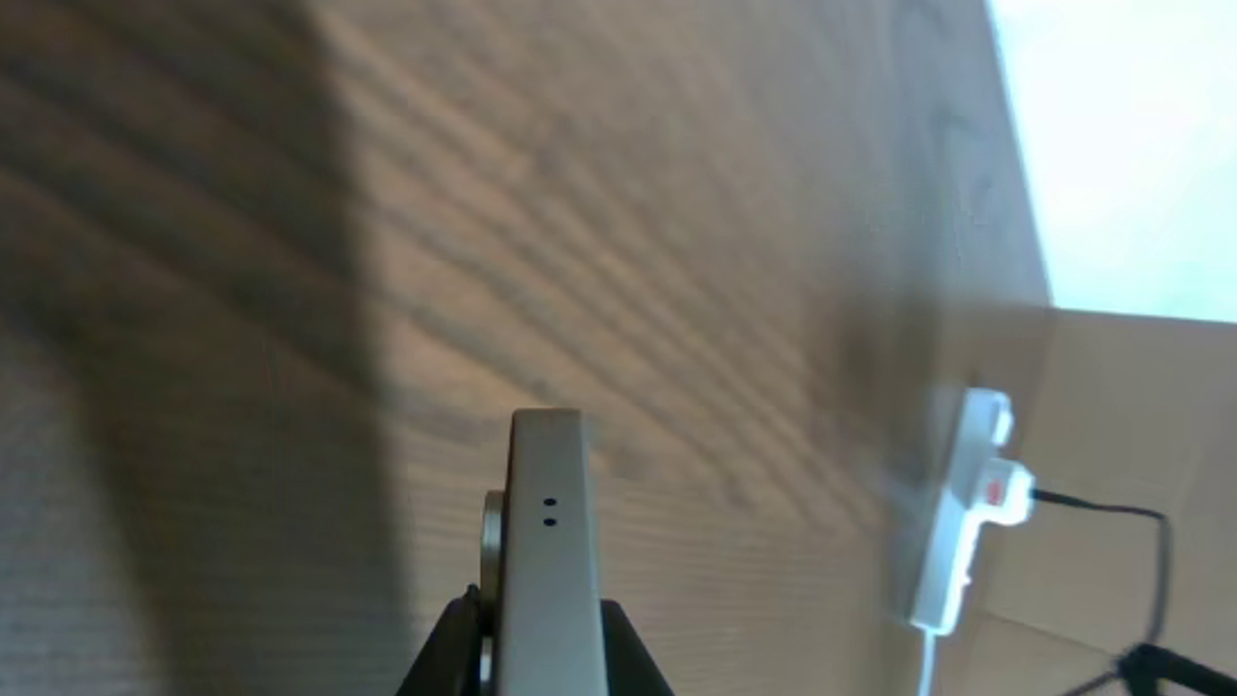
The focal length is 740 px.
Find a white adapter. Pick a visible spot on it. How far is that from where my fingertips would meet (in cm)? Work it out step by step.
Where the fingertips would meet: at (551, 640), depth ≈ 9.5 cm
White adapter: at (984, 495), depth ≈ 58.0 cm
Forward = object depth - fingertip depth = 58.0 - 9.5 = 48.5 cm
Right of the fingertips ≈ 33.9 cm
Down from the fingertips ≈ 5.8 cm
Total distance = √(forward² + right² + down²) = √(48.5² + 33.9² + 5.8²) = 59.5 cm
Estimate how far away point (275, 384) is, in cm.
13.7
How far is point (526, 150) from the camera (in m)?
0.18
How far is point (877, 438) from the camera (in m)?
0.44
